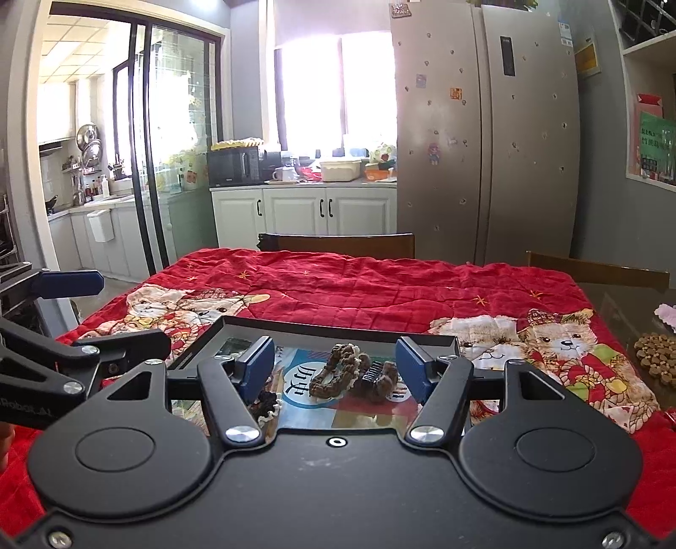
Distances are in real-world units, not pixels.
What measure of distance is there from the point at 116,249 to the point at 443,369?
318.6cm

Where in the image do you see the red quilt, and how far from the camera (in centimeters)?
(380, 278), 60.6 centimeters

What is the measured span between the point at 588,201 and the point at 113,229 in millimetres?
3538

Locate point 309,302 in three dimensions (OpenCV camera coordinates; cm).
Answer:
(-4.5, 6.2, 53.7)

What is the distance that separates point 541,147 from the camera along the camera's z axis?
3.746 feet

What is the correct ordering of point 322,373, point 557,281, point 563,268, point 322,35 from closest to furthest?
point 322,373 < point 557,281 < point 563,268 < point 322,35

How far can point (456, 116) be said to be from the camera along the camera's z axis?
1.221 m

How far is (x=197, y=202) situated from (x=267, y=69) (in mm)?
1189

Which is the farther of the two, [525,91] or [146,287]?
[525,91]

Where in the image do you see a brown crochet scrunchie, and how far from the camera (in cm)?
[338, 372], 32.1 cm

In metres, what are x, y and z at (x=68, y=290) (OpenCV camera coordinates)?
(-0.192, 0.018, 0.164)

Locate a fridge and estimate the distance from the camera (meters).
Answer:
(482, 126), 1.201 meters

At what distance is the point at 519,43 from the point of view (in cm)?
98.4

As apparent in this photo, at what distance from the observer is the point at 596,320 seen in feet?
1.237

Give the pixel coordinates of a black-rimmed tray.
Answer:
(338, 327)

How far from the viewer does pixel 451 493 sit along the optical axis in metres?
0.039

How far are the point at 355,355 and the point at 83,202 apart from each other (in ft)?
13.103

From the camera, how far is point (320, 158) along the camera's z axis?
221.9cm

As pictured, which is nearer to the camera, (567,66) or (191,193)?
(567,66)

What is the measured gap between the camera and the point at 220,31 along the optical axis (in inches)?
74.90

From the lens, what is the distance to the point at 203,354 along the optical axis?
1.224ft
